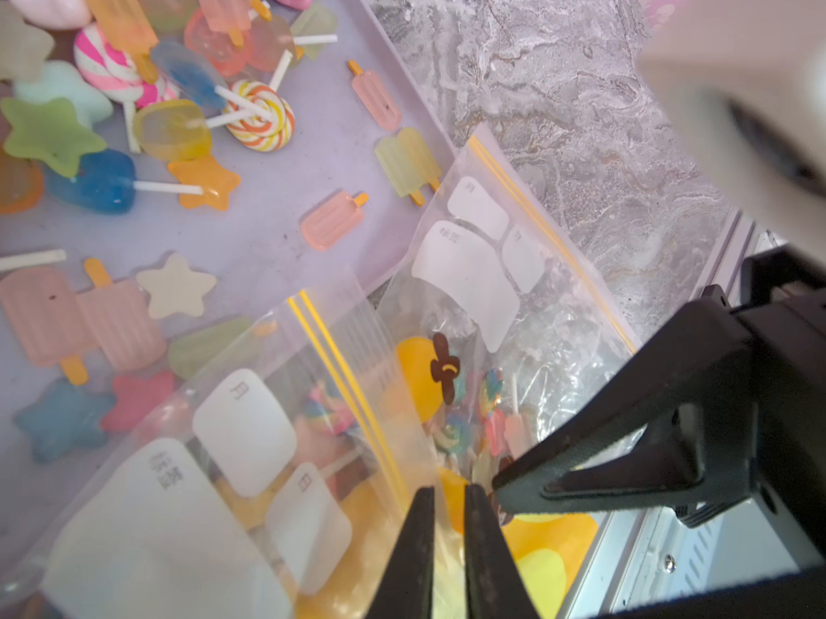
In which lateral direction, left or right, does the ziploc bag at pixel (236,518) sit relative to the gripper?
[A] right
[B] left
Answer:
B
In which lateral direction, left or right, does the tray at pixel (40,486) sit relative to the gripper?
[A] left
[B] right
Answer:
A
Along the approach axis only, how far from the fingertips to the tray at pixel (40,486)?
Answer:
0.007m.
